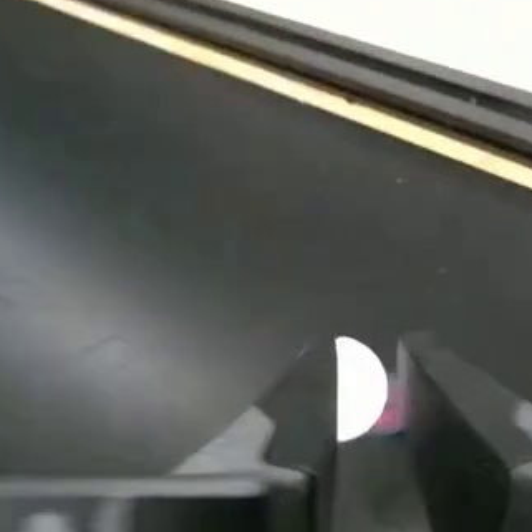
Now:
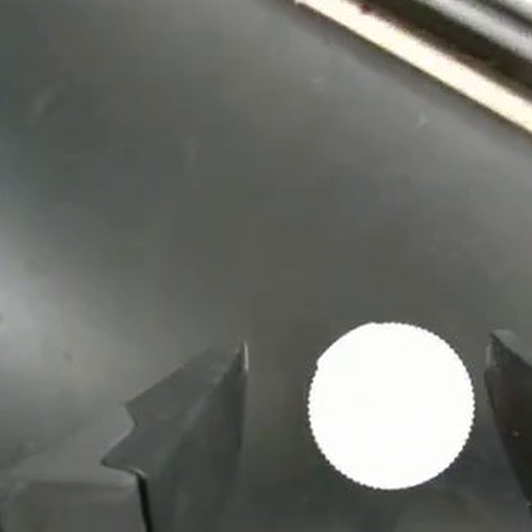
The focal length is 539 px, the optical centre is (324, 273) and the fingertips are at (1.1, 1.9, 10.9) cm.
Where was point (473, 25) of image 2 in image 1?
[427, 100]
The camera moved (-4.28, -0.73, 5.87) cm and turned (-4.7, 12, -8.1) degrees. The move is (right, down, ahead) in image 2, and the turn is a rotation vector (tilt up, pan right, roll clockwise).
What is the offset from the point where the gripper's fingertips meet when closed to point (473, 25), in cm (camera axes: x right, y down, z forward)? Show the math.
In image 1: (427, 100)
Lens distortion: small
Corrected for the turn = (427, 100) rotated by (4.7, -12, 8.1) degrees = (341, 63)
Shift in x = 341 − 473 = -132 px
Pixels from centre = 341 − 324 = 17 px
Depth = (focal length × move right − pixels from centre × move ahead) / shift = (539 × (-4.28) − 17 × 5.87) / (-132) = (-2306.92 − 99.79) / (-132) = -2406.71 / (-132) = 18.2 cm
Right of the camera = (x − centre x) × depth / focal length = (473 − 324) × 18.2 / 539 = 5.0 cm
Down from the camera = (y − centre y) × depth / focal length = (25 − 273) × 18.2 / 539 = -8.4 cm
From the fingertips = (right, down, depth) − fingertips = (5.0, -8.4, 18.2) − (1.1, 1.9, 10.9) = (3.9, -10.3, 7.3) cm
Between the fingers? no
